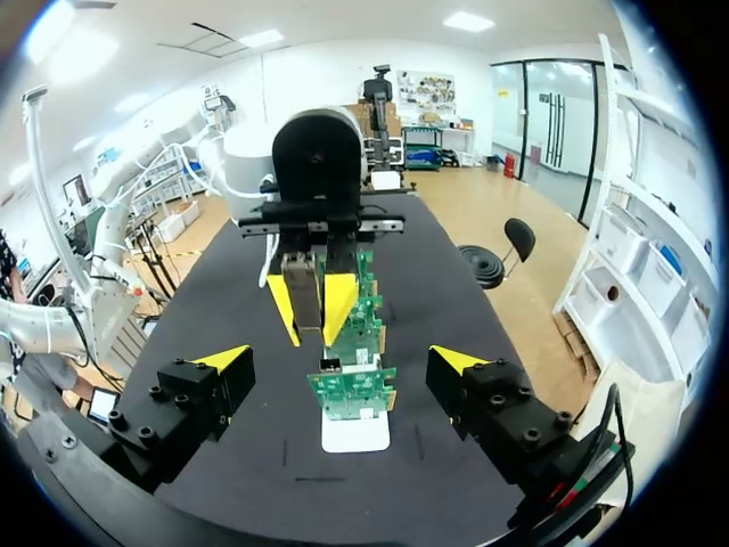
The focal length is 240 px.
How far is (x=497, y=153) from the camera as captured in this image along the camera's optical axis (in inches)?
148.94

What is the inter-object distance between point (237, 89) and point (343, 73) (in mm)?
1801

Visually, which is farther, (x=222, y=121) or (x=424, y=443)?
(x=222, y=121)

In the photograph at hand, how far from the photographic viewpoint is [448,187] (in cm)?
297.3

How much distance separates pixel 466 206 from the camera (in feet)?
8.115

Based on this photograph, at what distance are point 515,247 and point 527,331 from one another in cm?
59.0

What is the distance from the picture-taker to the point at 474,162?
12.721 ft

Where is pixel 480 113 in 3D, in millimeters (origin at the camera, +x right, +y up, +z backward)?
(2464, 2948, -3431)

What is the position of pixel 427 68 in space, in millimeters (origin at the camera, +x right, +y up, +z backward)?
(1352, 3512, -3024)

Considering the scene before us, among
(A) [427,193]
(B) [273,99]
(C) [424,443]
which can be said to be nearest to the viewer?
(C) [424,443]

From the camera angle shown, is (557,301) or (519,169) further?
(519,169)

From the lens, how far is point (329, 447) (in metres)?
0.221

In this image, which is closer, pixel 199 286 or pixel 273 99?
pixel 199 286

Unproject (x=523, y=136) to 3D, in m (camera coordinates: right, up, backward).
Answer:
(3.000, 2.289, -2.934)

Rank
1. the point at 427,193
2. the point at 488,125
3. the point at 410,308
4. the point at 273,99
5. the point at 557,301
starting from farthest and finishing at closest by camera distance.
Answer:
the point at 488,125 → the point at 273,99 → the point at 427,193 → the point at 557,301 → the point at 410,308

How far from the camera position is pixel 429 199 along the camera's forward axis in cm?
265.9

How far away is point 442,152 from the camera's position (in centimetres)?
370.2

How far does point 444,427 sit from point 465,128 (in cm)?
480.9

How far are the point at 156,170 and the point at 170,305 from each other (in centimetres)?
503.2

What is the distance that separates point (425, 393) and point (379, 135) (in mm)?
2542

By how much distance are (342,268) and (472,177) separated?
3.994 m

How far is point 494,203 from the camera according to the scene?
2.529 m

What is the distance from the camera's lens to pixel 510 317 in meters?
1.237
